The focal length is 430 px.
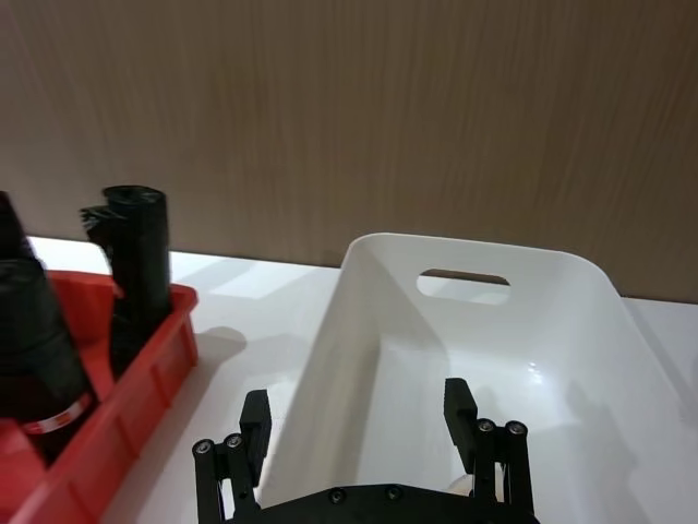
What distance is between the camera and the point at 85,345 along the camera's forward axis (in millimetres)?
405

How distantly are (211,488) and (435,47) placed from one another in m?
0.39

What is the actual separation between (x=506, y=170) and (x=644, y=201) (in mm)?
140

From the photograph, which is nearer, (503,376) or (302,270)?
(503,376)

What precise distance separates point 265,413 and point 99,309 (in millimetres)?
308

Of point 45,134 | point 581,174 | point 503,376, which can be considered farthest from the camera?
point 45,134

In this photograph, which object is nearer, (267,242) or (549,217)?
(549,217)

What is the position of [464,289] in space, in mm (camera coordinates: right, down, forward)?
(135, 31, 496)

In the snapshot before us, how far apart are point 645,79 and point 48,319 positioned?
48.0cm

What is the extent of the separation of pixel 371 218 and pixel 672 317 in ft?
1.12

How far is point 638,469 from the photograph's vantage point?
25.0 centimetres

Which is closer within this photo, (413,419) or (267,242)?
(413,419)

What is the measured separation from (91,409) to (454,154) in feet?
1.23

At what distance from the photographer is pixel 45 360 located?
9.02 inches

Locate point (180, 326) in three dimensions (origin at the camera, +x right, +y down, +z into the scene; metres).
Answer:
(-0.138, 0.053, 0.356)

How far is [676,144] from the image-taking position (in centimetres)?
39.2

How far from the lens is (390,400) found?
1.182ft

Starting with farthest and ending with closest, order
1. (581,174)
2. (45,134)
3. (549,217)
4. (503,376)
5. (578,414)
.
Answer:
(45,134)
(549,217)
(581,174)
(503,376)
(578,414)

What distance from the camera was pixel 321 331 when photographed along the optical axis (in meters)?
0.26

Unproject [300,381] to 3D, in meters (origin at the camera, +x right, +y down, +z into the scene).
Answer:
(-0.024, 0.062, 0.225)

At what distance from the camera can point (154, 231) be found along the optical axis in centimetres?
30.4

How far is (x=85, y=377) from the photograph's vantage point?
0.26 m

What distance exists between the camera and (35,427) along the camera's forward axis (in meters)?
0.24
